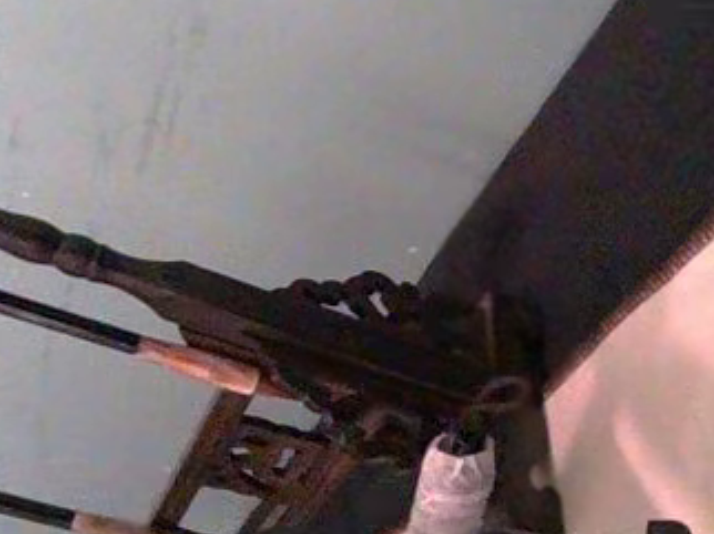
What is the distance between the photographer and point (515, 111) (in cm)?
40.7

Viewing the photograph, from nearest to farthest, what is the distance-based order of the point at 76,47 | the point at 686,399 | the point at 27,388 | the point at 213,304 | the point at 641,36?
the point at 686,399
the point at 213,304
the point at 641,36
the point at 76,47
the point at 27,388

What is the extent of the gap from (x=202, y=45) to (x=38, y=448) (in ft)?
1.244

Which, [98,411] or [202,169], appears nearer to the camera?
[202,169]

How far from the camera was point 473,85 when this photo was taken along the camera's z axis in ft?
1.316

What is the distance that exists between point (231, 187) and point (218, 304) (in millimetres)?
197

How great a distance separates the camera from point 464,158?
0.430 metres

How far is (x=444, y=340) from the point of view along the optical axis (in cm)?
30.8

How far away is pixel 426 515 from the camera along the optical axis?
179 mm

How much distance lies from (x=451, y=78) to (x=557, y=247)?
10.4 cm

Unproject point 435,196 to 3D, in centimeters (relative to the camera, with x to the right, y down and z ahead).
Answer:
(4.1, -3.7, 45.1)

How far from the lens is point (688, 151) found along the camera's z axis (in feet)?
0.901

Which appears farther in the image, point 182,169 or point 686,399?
point 182,169

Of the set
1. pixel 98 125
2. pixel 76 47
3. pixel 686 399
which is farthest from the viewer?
pixel 98 125

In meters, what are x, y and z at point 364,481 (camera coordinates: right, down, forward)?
(0.005, 0.112, 0.453)

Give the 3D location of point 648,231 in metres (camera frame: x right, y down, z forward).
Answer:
(0.096, -0.012, 0.282)

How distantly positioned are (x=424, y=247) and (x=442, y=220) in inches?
0.90

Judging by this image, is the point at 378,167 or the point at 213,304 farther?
the point at 378,167

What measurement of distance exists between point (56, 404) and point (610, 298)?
43.9 cm

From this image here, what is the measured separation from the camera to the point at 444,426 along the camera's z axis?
28.0 cm

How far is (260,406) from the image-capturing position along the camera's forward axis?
1.956ft

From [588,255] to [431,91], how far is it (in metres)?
0.129

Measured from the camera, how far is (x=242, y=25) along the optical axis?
15.34 inches
